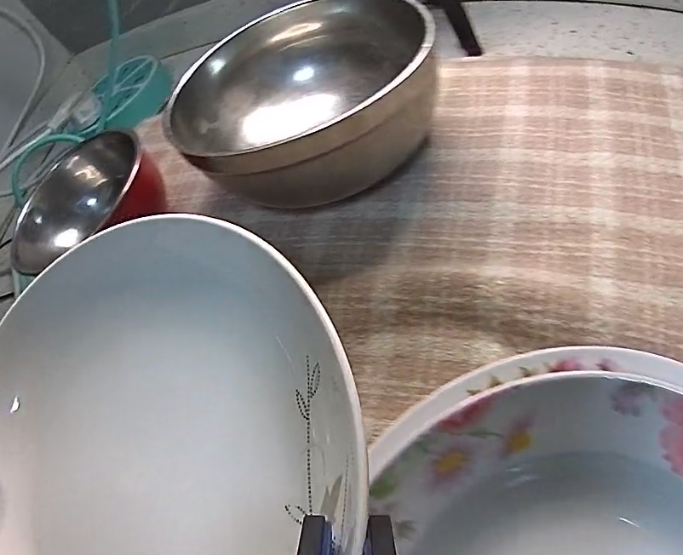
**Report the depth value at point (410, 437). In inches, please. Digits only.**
6.6

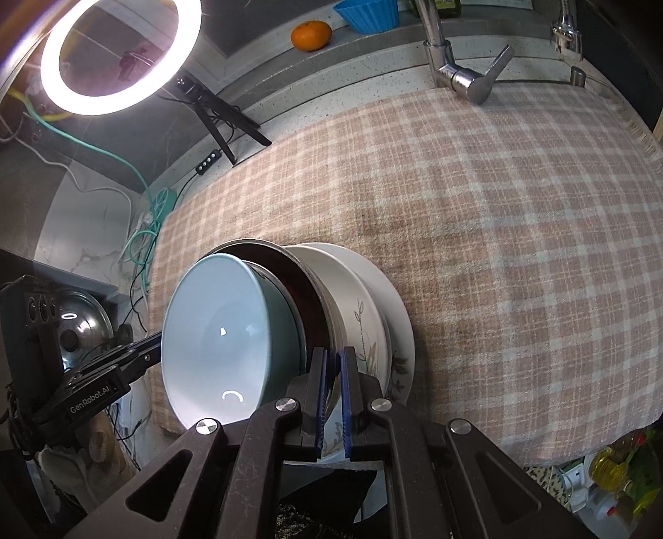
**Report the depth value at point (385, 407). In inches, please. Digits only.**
3.0

